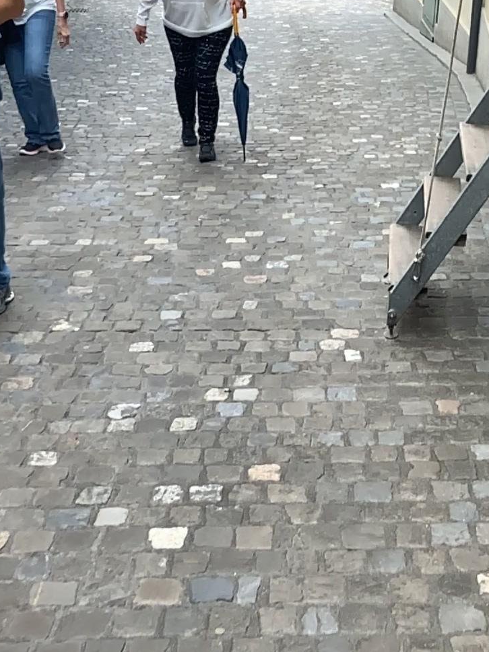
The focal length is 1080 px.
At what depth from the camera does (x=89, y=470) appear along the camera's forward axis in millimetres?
2898

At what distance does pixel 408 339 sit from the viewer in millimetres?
3683

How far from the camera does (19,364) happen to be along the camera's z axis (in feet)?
11.7

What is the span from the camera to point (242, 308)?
402cm

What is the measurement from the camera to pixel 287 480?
9.24 ft

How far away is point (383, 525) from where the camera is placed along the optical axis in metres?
2.59

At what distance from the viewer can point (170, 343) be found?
371 cm

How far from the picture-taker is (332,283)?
428cm

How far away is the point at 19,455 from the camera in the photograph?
2.99 meters
